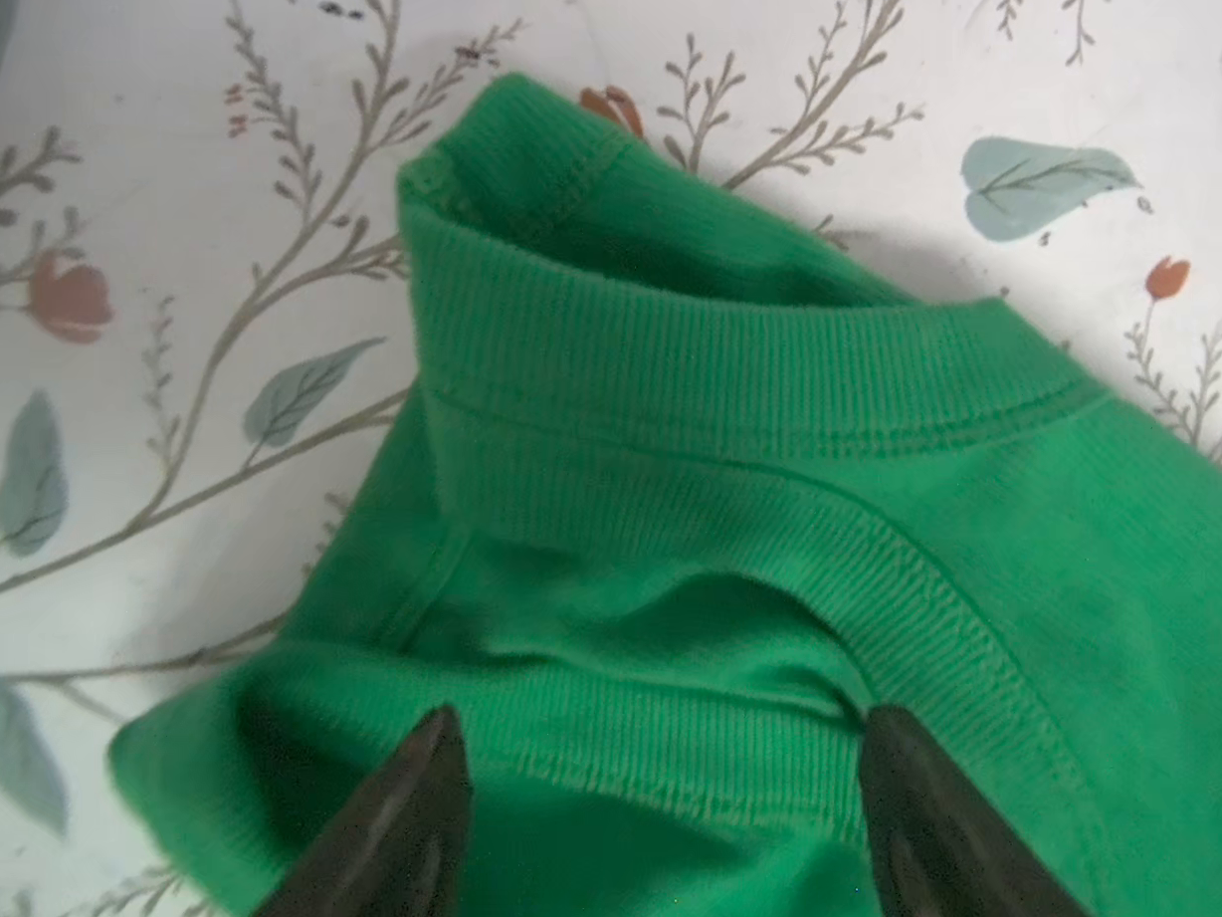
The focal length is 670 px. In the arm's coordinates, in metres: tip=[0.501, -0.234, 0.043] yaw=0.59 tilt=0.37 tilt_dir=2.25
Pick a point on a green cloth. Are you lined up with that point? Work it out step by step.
Green cloth: at (746, 498)
Spot straight below the gripper: (674, 651)
Offset right in the image ≈ 0.013 m
Offset up in the image ≈ 0.028 m
Image right, in the arm's axes = (cos(yaw), sin(yaw)) = (cos(0.59), sin(0.59)) = (0.831, 0.556)
Image up, in the arm's axes = (-sin(yaw), cos(yaw)) = (-0.556, 0.831)
Move = offset right * image right + offset up * image up = 0.013 * (0.831, 0.556) + 0.028 * (-0.556, 0.831) = (-0.005, 0.030) m
Target = tip + move = (0.501, -0.234) + (-0.005, 0.030) = (0.496, -0.204) m
Distance to move = sqrt((-0.005)^2 + 0.030^2) = 0.030 m
Lined up (within 0.02 m)? 0.030 >= 0.02, so no
